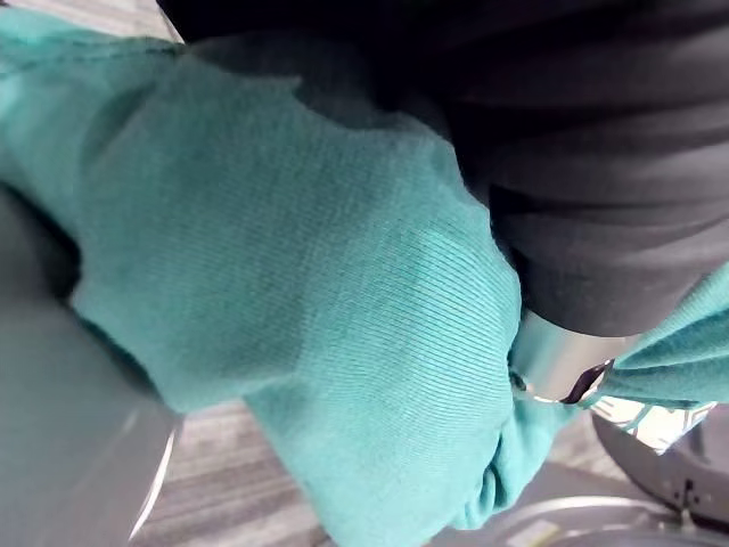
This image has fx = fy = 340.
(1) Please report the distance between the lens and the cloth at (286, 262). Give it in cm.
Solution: 5.3 cm.
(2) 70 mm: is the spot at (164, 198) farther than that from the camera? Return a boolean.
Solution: False
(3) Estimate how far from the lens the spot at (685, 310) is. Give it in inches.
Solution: 2.7 in.
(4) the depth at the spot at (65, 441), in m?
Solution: 0.060 m.
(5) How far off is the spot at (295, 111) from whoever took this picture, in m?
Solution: 0.050 m.
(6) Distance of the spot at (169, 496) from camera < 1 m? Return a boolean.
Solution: True
